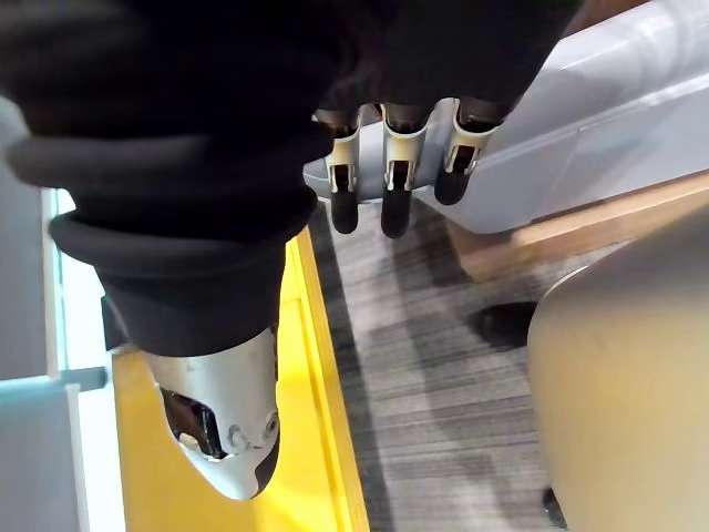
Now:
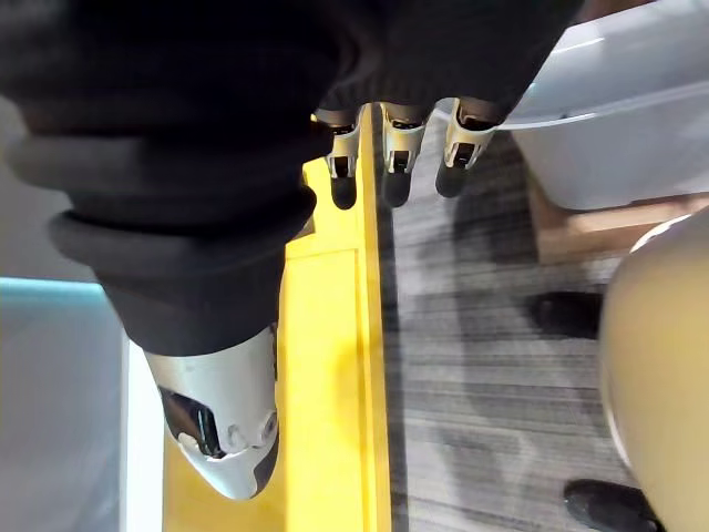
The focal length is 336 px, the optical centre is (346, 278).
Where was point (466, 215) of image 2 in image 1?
[403, 246]
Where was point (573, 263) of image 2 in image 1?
[503, 277]
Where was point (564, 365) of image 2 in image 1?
[516, 374]
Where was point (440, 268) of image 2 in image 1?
[388, 300]
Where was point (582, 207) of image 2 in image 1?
[495, 231]
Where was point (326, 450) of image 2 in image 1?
[297, 513]
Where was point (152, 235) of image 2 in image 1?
on the gripper
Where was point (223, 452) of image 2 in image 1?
on the gripper
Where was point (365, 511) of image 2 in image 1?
out of view
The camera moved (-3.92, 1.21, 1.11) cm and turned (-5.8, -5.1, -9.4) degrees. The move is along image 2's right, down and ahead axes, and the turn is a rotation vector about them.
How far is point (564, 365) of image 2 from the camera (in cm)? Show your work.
In image 1: (516, 374)
Lens distortion: small
Corrected for the turn = (516, 374) rotated by (5.8, 5.1, 9.4) degrees = (534, 371)
Shift in x = 534 - 564 = -30 px
Pixels from centre = 534 - 346 = 188 px
Depth = (focal length * move right - pixels from centre * move ahead) / shift = (336 * (-3.92) - 188 * 1.11) / (-30) = (-1317.12 - 208.68) / (-30) = -1525.8 / (-30) = 50.9 cm
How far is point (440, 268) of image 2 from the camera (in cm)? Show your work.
In image 1: (388, 300)
Lens distortion: small
Corrected for the turn = (388, 300) rotated by (5.8, 5.1, 9.4) degrees = (417, 275)
Shift in x = 417 - 440 = -23 px
Pixels from centre = 417 - 346 = 71 px
Depth = (focal length * move right - pixels from centre * move ahead) / shift = (336 * (-3.92) - 71 * 1.11) / (-23) = (-1317.12 - 78.81) / (-23) = -1395.93 / (-23) = 60.7 cm
